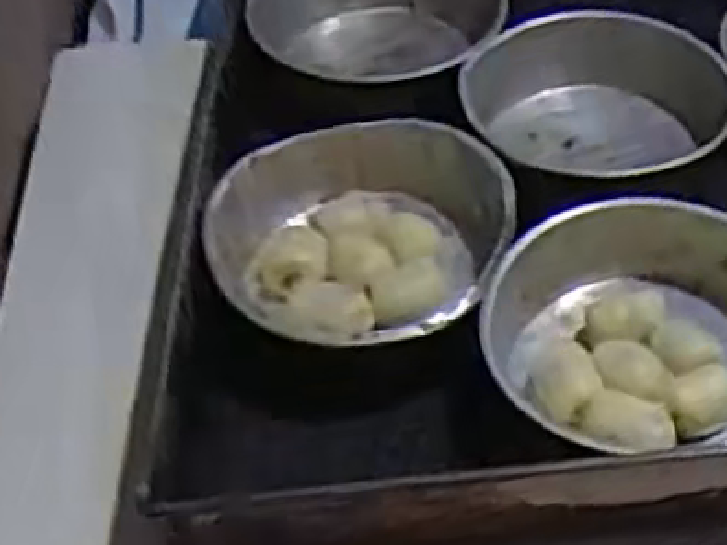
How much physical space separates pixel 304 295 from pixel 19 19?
999 mm

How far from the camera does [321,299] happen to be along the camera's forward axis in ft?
1.96

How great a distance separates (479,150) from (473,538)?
213 mm

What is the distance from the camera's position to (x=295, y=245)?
61.5 centimetres

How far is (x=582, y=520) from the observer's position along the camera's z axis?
0.49 metres

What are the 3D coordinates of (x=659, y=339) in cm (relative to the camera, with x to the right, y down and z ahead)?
(14.7, 3.4, 55.0)

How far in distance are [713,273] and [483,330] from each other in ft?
0.42

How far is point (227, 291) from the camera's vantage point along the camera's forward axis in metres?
0.56

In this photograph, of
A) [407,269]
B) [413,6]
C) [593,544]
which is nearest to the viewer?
[593,544]

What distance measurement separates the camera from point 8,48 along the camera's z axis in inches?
57.99

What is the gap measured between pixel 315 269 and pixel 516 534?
7.31 inches

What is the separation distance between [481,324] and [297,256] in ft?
0.39

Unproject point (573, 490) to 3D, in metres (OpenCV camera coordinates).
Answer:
(0.090, 0.094, 0.482)

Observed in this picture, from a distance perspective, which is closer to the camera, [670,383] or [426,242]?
[670,383]

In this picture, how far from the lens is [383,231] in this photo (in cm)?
61.3

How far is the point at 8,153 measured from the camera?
1494mm

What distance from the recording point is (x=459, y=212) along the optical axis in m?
0.62

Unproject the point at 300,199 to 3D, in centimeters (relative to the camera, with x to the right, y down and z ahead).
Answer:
(-3.1, -4.0, 63.7)

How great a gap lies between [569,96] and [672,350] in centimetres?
22.4

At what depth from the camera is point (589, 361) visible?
0.55m

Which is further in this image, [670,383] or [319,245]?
[319,245]

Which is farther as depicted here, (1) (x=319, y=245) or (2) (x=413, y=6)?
(2) (x=413, y=6)

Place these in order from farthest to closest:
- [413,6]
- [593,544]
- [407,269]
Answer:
1. [413,6]
2. [407,269]
3. [593,544]
